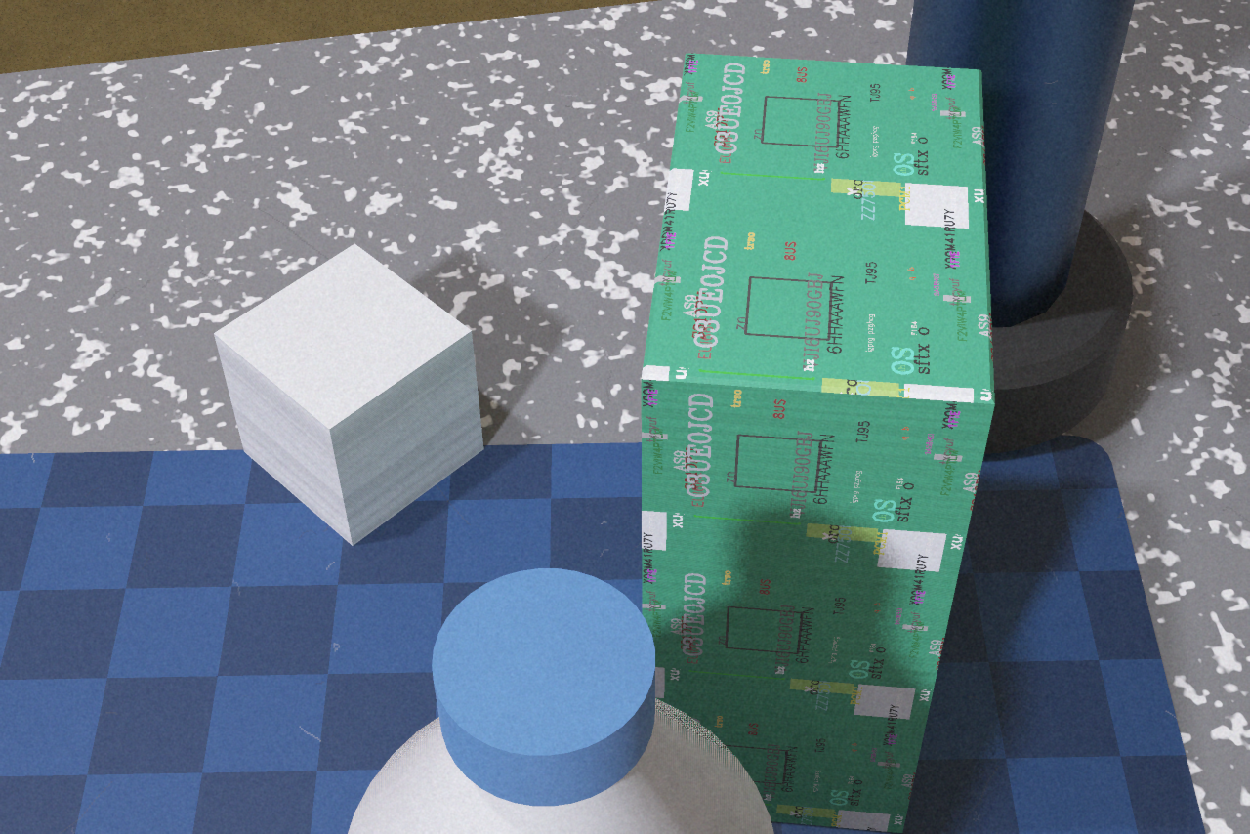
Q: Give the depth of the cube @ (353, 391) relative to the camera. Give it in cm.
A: 47.0 centimeters
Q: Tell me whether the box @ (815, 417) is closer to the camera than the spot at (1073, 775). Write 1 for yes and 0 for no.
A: 1
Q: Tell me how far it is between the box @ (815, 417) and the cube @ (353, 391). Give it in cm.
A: 17.6 centimeters
